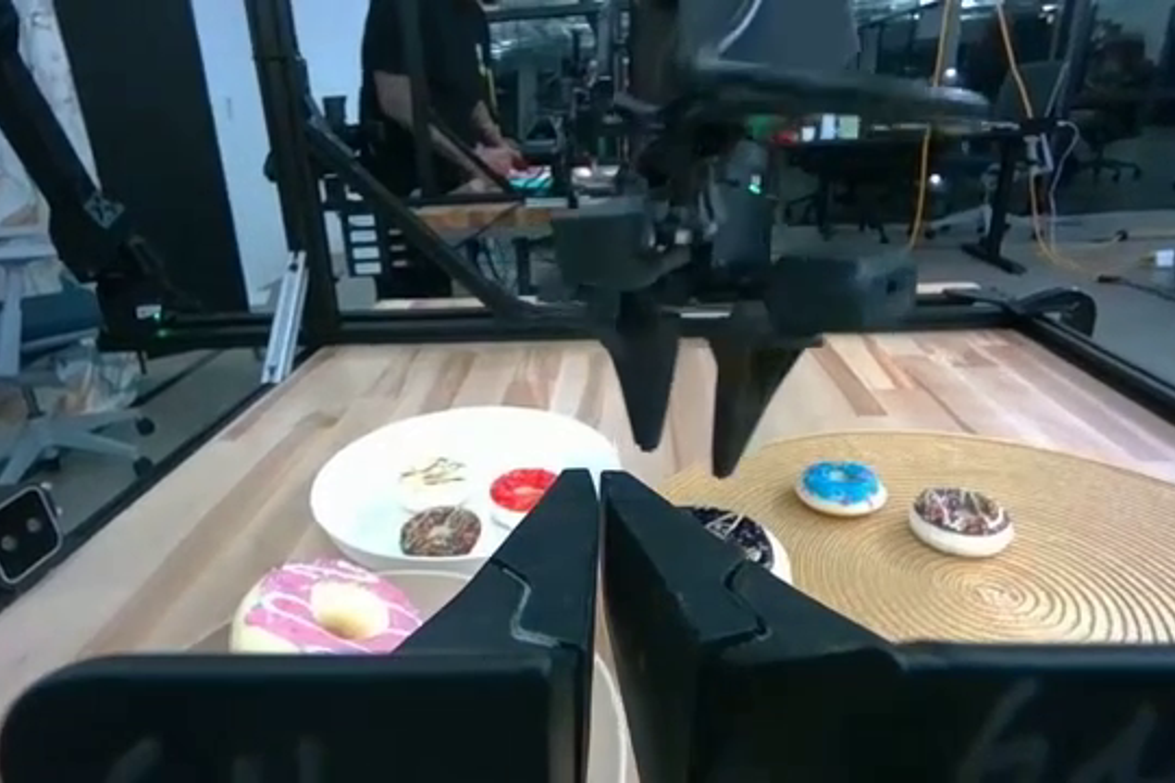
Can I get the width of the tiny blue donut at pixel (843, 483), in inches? I'd estimate 2.0 inches.
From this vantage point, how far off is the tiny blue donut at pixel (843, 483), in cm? Estimated at 42.2 centimeters.
